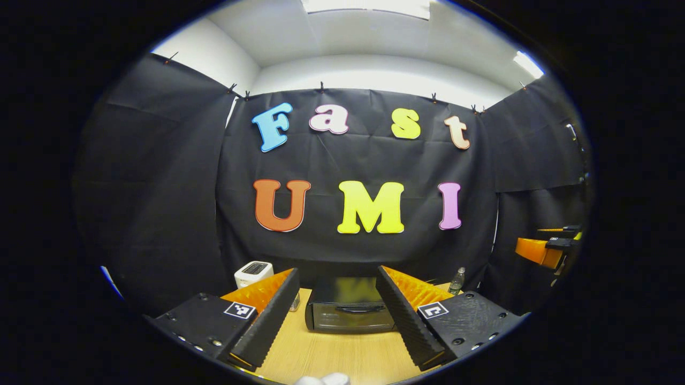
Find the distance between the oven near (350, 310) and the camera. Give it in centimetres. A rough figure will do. 35 cm
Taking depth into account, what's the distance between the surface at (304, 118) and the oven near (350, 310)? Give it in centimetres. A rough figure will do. 98 cm
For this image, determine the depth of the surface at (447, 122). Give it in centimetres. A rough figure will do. 82 cm
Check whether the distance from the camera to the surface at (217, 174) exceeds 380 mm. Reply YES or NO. YES
